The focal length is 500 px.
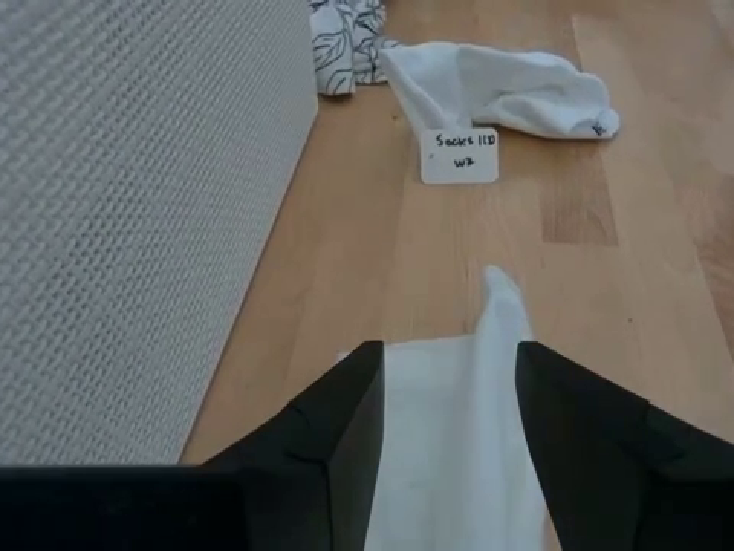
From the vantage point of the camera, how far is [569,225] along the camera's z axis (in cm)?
28.1

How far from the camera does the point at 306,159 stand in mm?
340

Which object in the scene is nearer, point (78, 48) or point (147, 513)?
point (147, 513)

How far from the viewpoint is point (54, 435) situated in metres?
0.146

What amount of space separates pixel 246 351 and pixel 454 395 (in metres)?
0.104

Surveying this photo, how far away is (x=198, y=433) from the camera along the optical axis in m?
0.225

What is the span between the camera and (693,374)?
0.710 ft

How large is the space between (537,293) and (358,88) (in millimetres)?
228

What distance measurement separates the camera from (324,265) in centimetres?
27.9

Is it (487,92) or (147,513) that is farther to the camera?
(487,92)

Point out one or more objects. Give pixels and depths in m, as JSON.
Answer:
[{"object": "cloth", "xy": [448, 444], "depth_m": 0.202}, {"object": "paper tag", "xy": [461, 156], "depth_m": 0.311}]

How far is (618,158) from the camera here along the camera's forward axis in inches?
12.34

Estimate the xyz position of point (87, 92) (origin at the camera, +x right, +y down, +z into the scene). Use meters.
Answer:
(-0.078, -0.051, 0.146)

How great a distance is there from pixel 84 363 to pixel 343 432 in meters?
0.121

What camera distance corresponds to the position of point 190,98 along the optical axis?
0.199 meters

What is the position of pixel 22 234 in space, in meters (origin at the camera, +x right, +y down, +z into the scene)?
(-0.085, -0.010, 0.128)

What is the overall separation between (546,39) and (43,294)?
426 millimetres

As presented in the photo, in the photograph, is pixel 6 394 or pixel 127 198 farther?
pixel 127 198
